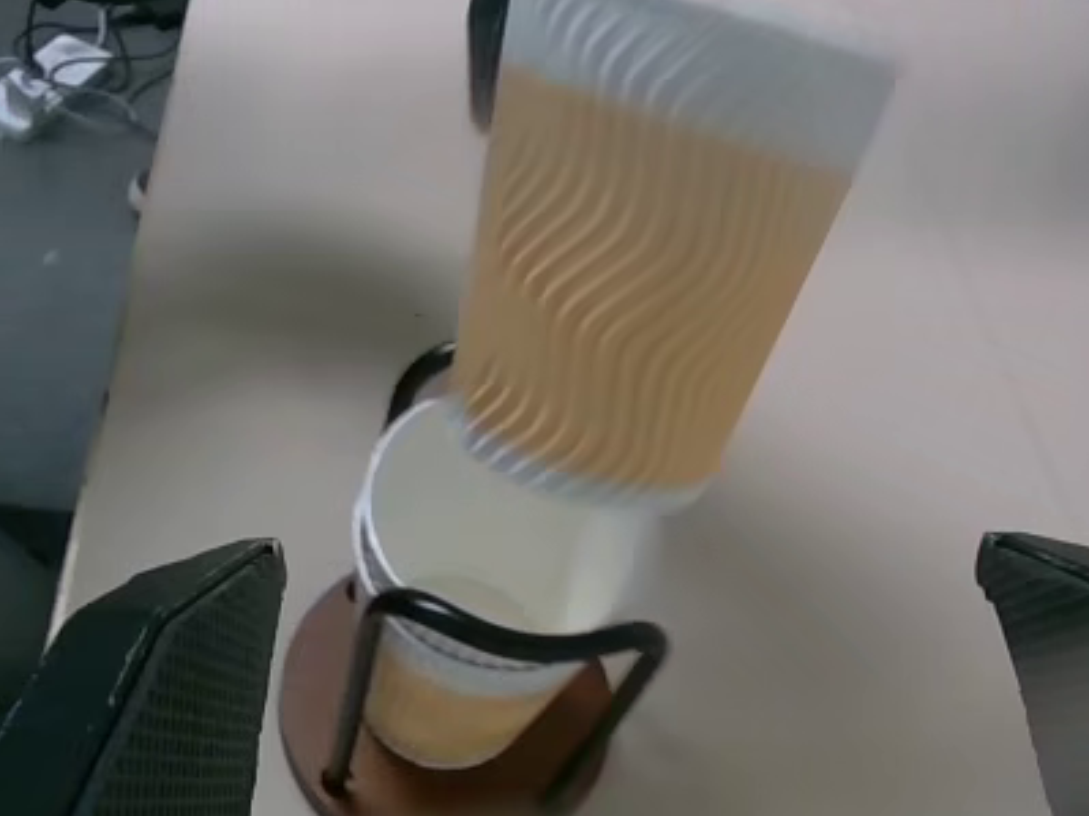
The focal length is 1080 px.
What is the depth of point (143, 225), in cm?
40.4
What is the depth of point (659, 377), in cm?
18.8
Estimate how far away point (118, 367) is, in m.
0.365
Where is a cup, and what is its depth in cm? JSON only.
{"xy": [683, 132], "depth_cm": 16.3}
